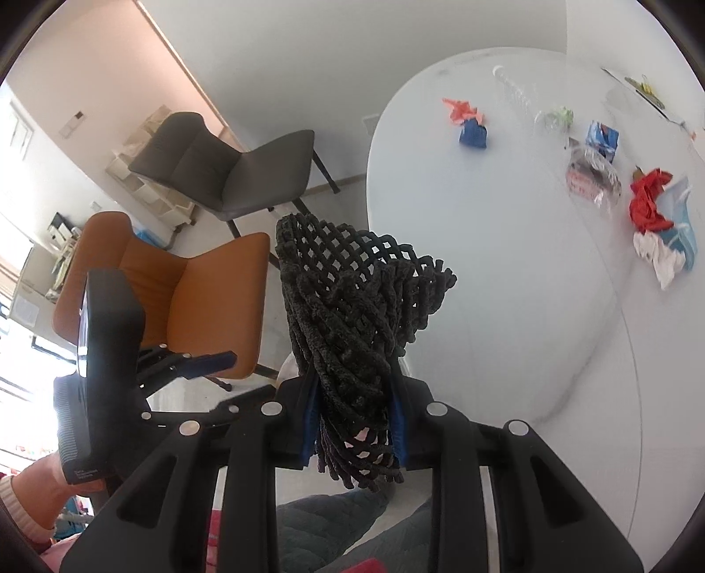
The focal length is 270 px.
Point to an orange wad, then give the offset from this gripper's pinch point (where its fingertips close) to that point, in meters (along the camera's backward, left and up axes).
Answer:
(461, 108), offset (-0.179, -0.159, 0.300)

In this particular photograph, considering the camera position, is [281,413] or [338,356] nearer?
[281,413]

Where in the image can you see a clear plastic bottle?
[516,95]

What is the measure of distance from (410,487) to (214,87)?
1.709m

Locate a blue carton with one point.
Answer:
[602,135]

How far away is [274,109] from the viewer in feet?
3.163

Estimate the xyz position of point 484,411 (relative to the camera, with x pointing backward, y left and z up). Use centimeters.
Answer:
(-17.8, -10.4, -9.5)

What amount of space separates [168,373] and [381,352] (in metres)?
0.171

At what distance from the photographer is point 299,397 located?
8.9 cm

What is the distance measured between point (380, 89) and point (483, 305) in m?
1.103

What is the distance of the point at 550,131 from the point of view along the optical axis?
0.272 m

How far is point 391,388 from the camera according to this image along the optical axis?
0.096m

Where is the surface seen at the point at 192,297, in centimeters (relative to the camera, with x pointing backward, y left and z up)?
(-76.8, 51.1, -2.5)

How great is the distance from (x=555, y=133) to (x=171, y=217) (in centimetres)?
219.4

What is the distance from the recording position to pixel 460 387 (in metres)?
0.193

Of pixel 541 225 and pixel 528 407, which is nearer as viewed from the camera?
pixel 528 407

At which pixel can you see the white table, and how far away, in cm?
(485, 212), 25.0 cm

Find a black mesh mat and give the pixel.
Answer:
(353, 300)

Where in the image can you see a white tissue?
(659,260)

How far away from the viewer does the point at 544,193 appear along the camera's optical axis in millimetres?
237

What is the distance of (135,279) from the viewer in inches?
27.12

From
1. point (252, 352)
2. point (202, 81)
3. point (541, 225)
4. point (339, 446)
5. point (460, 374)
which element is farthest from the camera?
point (202, 81)

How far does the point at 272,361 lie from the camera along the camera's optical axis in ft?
3.605
